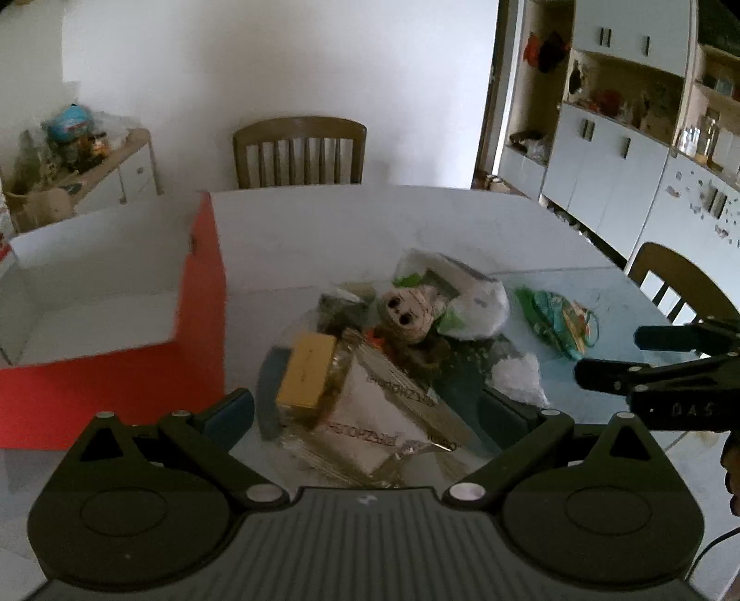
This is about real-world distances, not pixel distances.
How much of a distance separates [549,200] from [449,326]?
8.845 ft

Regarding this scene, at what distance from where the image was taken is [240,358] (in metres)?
0.288

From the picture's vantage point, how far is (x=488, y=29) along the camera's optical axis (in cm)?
94.8

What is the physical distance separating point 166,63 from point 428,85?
94.9 cm

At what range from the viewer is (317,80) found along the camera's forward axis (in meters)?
0.996

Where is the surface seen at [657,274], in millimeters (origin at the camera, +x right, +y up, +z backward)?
(632, 71, -548)

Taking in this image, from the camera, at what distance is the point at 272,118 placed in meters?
1.047

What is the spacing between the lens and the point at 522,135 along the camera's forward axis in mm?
2640

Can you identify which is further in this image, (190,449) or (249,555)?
(190,449)

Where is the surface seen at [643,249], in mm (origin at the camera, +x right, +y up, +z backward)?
(609, 127, -570)

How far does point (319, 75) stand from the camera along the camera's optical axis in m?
0.986

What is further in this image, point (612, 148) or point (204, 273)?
point (612, 148)

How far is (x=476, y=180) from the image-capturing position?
285.0cm

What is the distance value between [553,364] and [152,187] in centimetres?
127.4

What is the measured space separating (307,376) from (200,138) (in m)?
1.149

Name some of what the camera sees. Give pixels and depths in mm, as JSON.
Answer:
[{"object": "foil pouch", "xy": [384, 416], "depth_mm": 197}, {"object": "small doll", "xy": [412, 315], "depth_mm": 288}, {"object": "yellow block", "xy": [308, 370], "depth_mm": 243}, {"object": "white bag", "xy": [477, 305], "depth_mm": 292}, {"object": "table", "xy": [370, 222], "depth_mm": 492}, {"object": "open red box", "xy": [111, 370], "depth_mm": 148}]

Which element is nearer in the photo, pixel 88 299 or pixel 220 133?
pixel 88 299

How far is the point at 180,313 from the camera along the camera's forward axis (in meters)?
0.168
